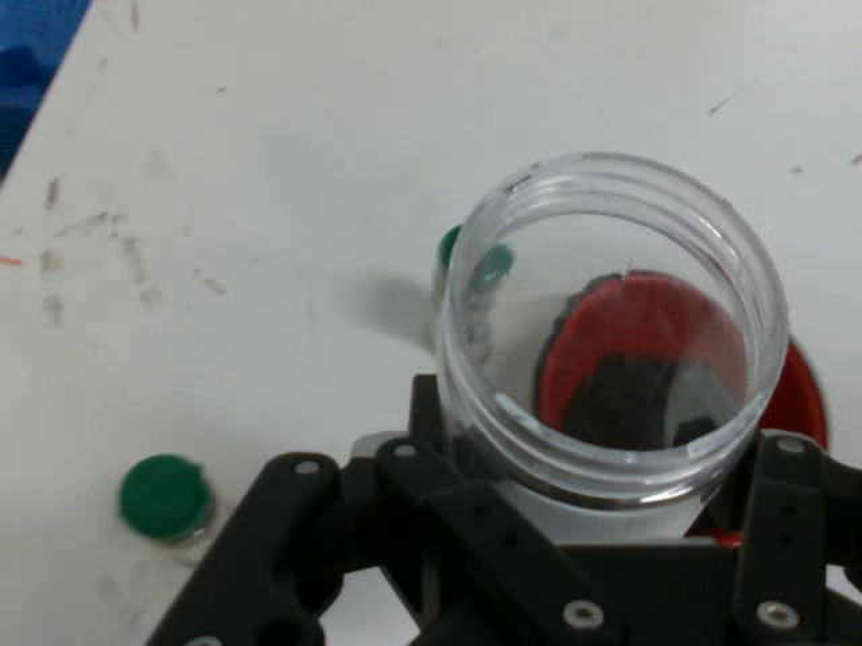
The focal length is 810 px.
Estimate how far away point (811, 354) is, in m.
0.509
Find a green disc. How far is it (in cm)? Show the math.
Pixel: (163, 495)
Edges: (122, 483), (214, 514)
Size in the image = √((214 - 122)² + (514 - 483)²) = 97 px
Actual size ≈ 4.2 cm
Distance from the camera = focal length × actual size / size in the image = 810 × 4.2 / 97 = 35.1 cm
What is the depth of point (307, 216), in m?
0.526
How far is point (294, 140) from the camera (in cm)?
54.8
